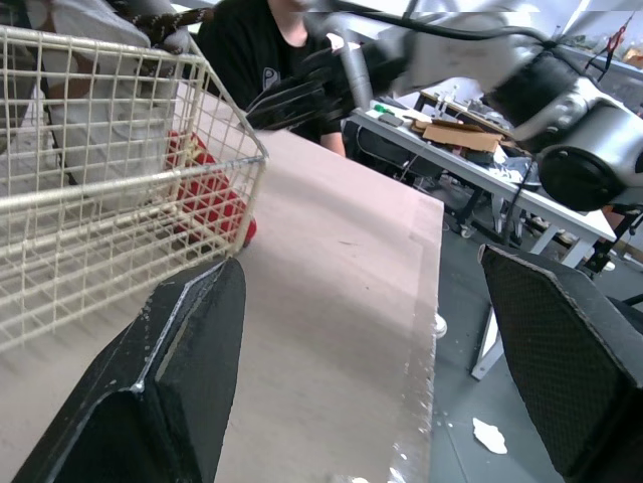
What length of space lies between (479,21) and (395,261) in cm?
23.5

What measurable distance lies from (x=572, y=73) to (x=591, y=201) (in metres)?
0.10

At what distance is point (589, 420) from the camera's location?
0.06 metres

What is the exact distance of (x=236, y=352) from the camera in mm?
89

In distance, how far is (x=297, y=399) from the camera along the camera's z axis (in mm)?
232

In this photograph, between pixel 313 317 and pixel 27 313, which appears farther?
pixel 313 317

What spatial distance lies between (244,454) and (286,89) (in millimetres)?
250

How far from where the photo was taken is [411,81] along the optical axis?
33.0cm

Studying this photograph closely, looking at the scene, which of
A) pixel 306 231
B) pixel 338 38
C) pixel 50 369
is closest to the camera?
pixel 50 369

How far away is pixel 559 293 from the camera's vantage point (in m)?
0.07

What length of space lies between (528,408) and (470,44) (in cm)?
30.0

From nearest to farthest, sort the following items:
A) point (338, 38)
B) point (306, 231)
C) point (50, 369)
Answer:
1. point (50, 369)
2. point (338, 38)
3. point (306, 231)

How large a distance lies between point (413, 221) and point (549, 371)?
0.51 metres

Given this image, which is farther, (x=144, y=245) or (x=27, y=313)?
(x=144, y=245)

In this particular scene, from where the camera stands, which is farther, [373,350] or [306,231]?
[306,231]

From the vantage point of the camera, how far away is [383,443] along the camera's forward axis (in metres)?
0.23

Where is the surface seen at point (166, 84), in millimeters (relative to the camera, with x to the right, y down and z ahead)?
(-103, -103, 255)

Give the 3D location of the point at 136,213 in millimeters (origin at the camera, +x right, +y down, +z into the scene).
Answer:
(-137, -22, 286)

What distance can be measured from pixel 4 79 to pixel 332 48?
20.4cm

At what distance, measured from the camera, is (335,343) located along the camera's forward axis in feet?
0.94

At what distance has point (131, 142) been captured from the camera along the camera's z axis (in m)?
0.25

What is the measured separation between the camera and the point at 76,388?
58 millimetres

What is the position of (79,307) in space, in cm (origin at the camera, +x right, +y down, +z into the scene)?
(-14.2, 3.7, 22.9)
